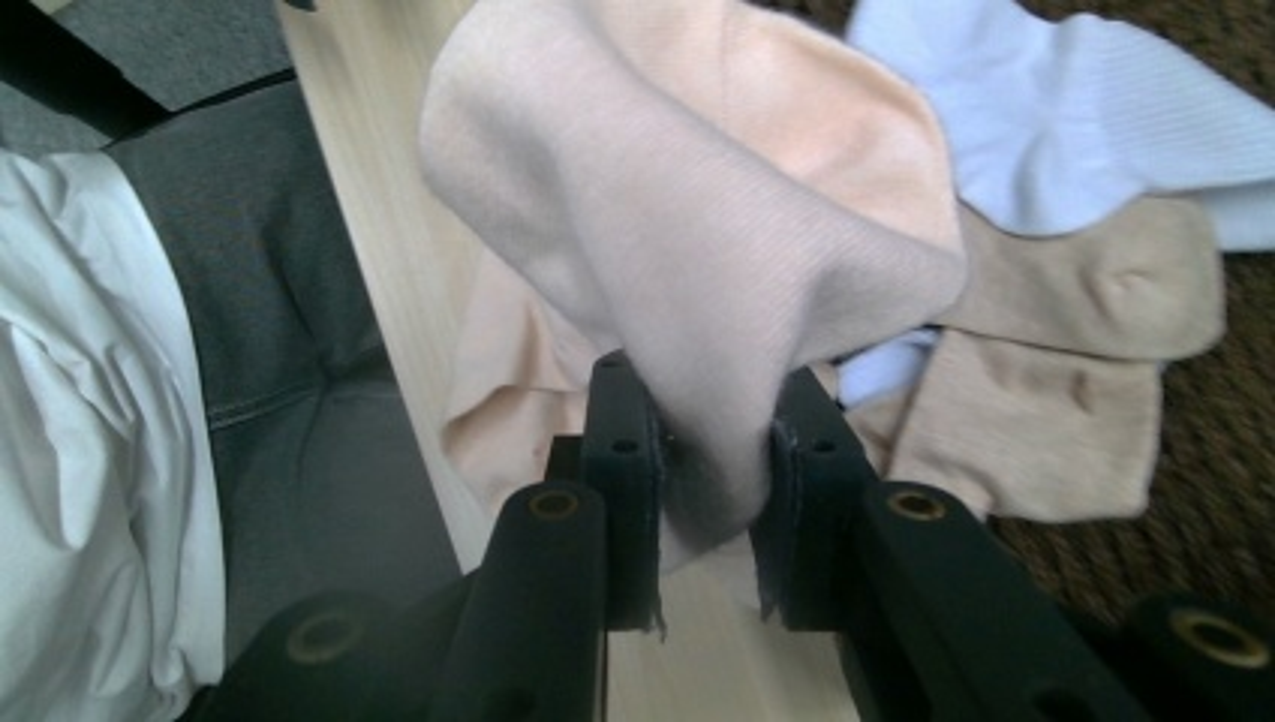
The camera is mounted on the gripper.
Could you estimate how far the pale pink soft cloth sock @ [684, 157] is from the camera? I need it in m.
Around 0.084 m
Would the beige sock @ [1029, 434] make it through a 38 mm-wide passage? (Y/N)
N
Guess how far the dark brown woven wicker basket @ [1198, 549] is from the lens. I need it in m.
Around 0.253 m
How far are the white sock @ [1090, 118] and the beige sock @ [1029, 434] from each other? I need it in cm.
Around 12.1 cm
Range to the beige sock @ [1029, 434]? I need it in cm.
Around 23.5 cm
